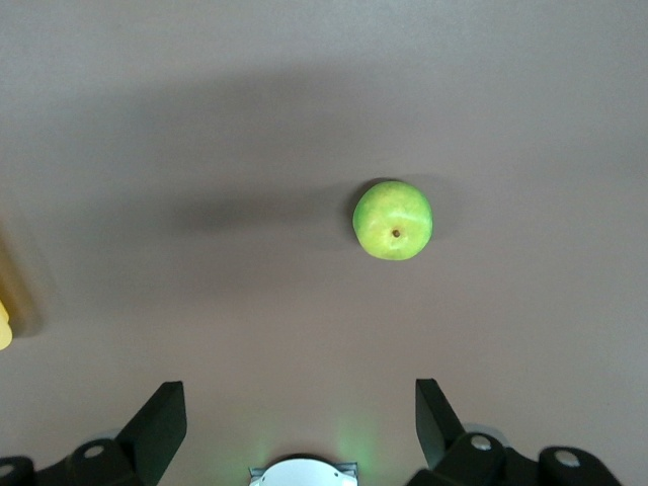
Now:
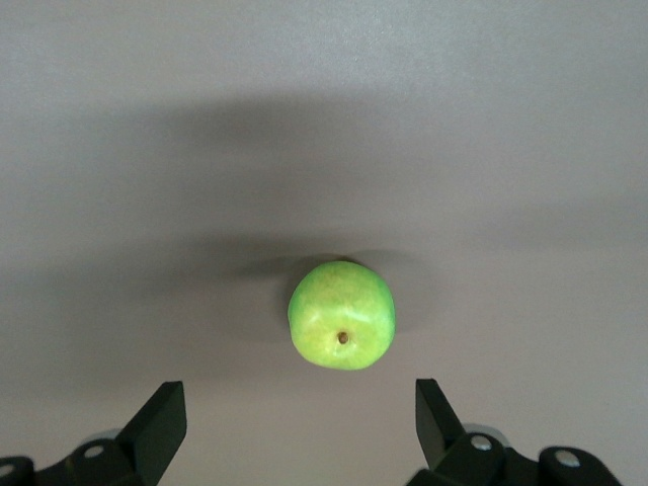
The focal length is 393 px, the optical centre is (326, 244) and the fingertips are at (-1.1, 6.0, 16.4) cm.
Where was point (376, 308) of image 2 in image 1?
[420, 209]
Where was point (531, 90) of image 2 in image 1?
[534, 45]
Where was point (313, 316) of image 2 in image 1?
[376, 216]
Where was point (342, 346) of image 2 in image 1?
[396, 239]
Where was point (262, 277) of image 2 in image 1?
[330, 197]
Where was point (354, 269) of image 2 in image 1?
[403, 184]
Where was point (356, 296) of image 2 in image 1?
[406, 201]
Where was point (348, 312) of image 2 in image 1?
[401, 213]
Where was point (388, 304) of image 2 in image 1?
[428, 209]
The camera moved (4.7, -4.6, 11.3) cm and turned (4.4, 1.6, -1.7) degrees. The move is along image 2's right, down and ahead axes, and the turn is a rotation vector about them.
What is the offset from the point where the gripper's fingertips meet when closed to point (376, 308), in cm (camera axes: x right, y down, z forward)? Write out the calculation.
Match in image 1: (420, 209)
Lens distortion: small
With the camera's turn undone = (420, 209) rotated by (-4.4, -1.6, 1.7) degrees = (409, 242)
Shift in y = 242 - 308 = -66 px
Pixels from centre = 242 - 244 = -2 px
Depth = (focal length · move down - pixels from centre · move ahead) / shift = (393 · (-4.6) - (-2) · 11.3) / (-66) = (-1807.8 - (-22.6)) / (-66) = -1785.2 / (-66) = 27.0 cm
Right of the camera = (x - centre x) · depth / focal length = (376 - 326) · 27.0 / 393 = 3.4 cm
Down from the camera = (y - centre y) · depth / focal length = (308 - 244) · 27.0 / 393 = 4.4 cm
From the fingertips = (right, down, depth) - fingertips = (3.4, 4.4, 27.0) - (-1.1, 6.0, 16.4) = (4.5, -1.6, 10.6) cm
If I closed now, would that point be between the fingertips? no
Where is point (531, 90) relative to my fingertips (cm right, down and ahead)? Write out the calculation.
Match in image 1: (534, 45)
Lens distortion: small, but the shift is too small to rely on once the turn is undone
Estimated depth ≈ 27.3 cm
Right of the camera ≈ 14.4 cm
Down from the camera ≈ -10.8 cm
From the fingertips = (right, down, depth) - fingertips = (14.4, -10.8, 27.3) - (-1.1, 6.0, 16.4) = (15.5, -16.8, 10.9) cm
If I closed now, would that point be between the fingertips? no
